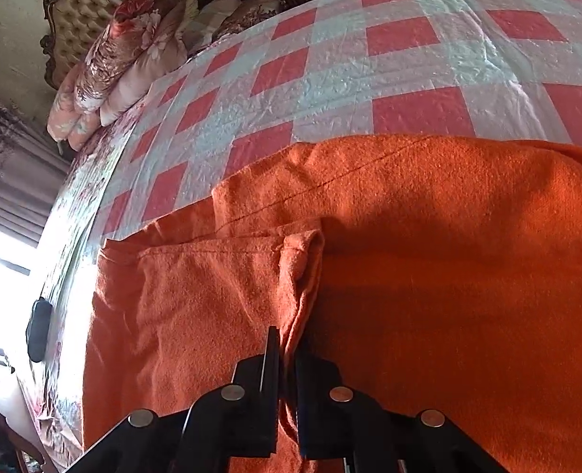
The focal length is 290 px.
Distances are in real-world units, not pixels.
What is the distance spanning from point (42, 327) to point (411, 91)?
3.941 ft

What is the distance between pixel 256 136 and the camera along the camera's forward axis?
0.702 ft

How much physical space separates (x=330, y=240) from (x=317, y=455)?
0.283 feet

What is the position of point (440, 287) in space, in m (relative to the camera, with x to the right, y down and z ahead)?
(0.057, 0.018, 0.100)

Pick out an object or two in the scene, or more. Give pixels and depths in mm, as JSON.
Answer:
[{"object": "red-and-white checked cover", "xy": [379, 68], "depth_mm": 177}]

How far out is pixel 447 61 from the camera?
5.89 inches

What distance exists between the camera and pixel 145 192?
29.0cm

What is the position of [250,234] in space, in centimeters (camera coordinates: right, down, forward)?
(-2.0, -0.1, 14.7)

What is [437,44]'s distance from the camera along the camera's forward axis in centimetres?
16.0

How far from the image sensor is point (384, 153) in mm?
108

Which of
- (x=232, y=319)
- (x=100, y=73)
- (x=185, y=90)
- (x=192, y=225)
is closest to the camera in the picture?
(x=232, y=319)

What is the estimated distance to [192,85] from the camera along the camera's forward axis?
0.36 m

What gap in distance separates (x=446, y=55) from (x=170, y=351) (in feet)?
0.86

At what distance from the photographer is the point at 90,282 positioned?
0.990ft

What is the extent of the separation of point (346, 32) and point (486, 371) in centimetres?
27.5

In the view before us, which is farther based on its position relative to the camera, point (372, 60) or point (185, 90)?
point (185, 90)

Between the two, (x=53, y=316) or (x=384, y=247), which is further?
(x=53, y=316)

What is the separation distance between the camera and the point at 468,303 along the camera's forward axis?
0.09 metres
